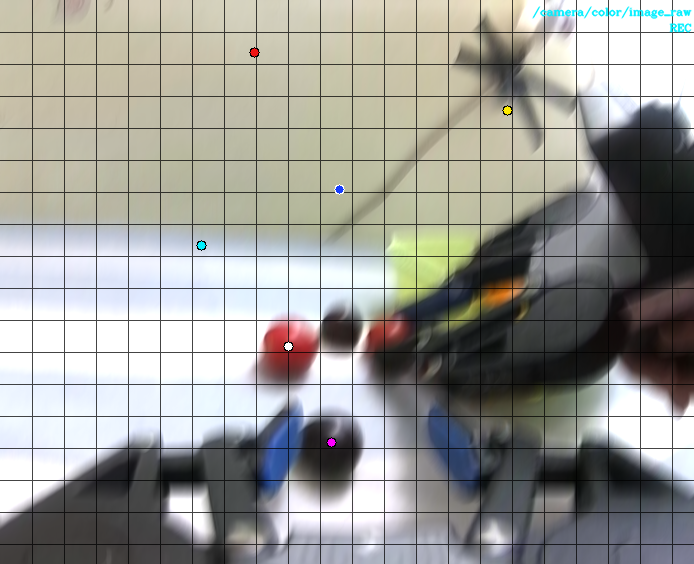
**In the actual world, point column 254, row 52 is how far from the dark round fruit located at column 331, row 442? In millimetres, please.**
372

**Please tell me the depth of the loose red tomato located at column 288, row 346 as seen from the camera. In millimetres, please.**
218

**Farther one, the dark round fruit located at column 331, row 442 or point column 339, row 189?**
point column 339, row 189

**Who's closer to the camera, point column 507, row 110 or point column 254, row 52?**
point column 254, row 52

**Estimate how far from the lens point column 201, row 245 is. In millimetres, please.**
377

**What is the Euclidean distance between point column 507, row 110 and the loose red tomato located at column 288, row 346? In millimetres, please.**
462

